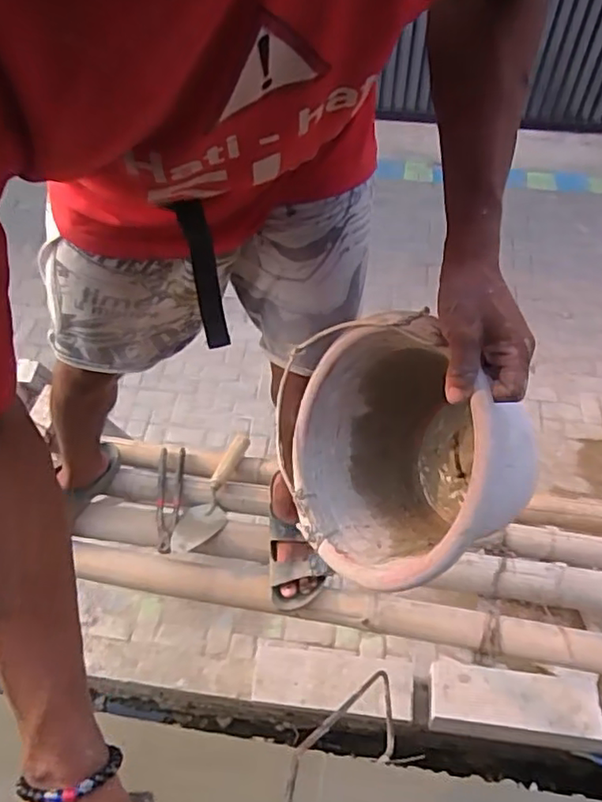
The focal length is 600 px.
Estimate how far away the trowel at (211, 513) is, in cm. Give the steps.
Endpoints: (248, 438), (172, 553)
Real size ~ 26.7 cm
Size in the image = sqrt((248 - 172)**2 + (553 - 438)**2) = 138 px
Distance = focal length * real size / size in the image = 600 * 26.7 / 138 = 116.1 cm
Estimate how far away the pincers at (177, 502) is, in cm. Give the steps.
Endpoints: (166, 448), (159, 553)
Real size ~ 20.3 cm
Size in the image = sqrt((166 - 159)**2 + (553 - 448)**2) = 105 px
Distance = focal length * real size / size in the image = 600 * 20.3 / 105 = 116.0 cm
